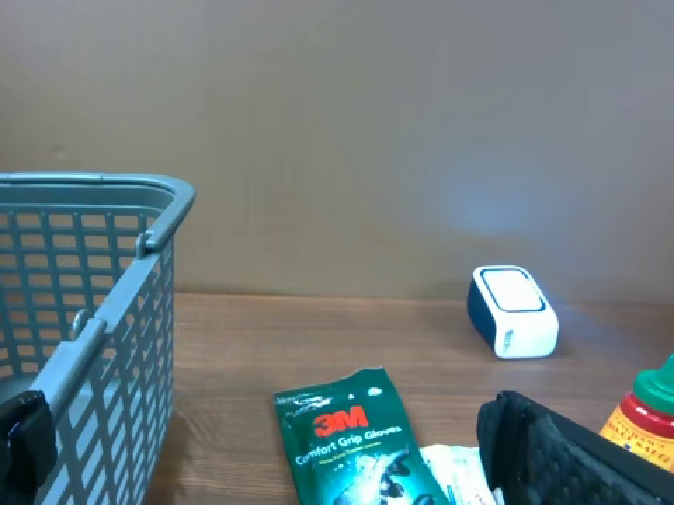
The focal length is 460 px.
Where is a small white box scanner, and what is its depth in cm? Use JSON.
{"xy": [511, 310], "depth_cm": 62.6}
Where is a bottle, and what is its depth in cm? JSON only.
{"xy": [648, 427], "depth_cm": 33.8}
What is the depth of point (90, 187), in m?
0.445
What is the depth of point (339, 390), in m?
0.533
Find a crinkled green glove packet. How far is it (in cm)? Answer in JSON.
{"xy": [351, 449], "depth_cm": 45.1}
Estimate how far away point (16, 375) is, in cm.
54.2
